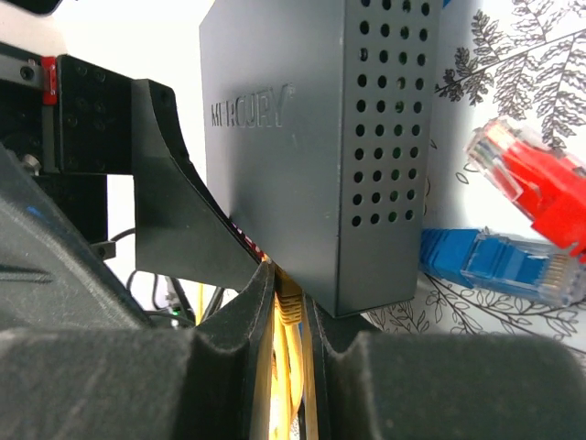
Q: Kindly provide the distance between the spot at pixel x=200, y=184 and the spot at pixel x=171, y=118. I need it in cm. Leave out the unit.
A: 4.1
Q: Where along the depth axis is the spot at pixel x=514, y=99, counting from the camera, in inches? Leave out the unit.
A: 3.3
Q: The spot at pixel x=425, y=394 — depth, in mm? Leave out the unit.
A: 31
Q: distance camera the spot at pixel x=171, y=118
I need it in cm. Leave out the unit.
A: 18.8
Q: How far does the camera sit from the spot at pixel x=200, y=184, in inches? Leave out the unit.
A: 7.0
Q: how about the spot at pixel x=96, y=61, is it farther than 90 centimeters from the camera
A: No.
